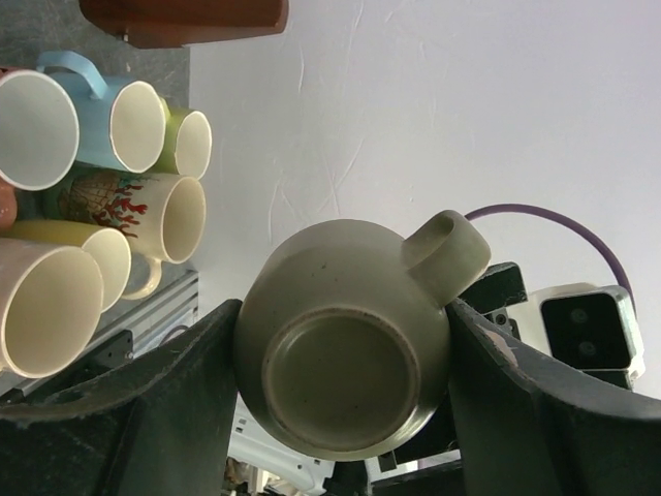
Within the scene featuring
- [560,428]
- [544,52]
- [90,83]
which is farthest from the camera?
[544,52]

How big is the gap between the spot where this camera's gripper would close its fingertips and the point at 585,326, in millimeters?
165

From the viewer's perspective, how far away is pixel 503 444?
85 millimetres

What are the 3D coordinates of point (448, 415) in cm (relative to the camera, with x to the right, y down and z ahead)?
(6.3, 9.0, 23.5)

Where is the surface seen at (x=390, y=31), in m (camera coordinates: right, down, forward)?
(0.090, -0.319, 0.654)

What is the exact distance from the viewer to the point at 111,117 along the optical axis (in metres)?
0.376

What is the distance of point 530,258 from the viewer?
706 mm

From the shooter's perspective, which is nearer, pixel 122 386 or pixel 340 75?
pixel 122 386

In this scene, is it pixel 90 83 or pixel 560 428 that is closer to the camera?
pixel 560 428

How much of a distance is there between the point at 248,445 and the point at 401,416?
1.526 ft

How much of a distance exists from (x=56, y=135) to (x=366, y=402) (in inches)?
13.31

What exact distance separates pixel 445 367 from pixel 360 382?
2.5cm

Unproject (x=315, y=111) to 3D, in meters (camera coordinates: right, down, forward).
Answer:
(-0.023, -0.216, 0.707)

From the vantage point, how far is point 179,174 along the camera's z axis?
490 millimetres

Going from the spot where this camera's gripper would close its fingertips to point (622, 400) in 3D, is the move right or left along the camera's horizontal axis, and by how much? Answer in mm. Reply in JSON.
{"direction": "right", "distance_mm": 39}

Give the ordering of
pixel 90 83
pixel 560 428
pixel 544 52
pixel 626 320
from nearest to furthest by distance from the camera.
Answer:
1. pixel 560 428
2. pixel 626 320
3. pixel 90 83
4. pixel 544 52

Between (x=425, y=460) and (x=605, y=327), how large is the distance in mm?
123

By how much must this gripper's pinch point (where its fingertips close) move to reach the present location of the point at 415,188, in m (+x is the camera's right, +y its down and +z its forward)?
(0.133, -0.114, 0.564)

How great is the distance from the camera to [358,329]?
0.350 ft

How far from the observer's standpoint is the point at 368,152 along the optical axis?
0.711m

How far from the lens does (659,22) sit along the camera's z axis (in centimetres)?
57.9

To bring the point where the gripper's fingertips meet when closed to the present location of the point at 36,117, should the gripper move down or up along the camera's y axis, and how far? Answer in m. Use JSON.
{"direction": "up", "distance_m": 0.112}

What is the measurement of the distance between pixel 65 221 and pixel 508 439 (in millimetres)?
437

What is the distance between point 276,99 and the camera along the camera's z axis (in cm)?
71.3

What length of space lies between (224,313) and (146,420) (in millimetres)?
52

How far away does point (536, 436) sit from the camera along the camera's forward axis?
2.76 inches
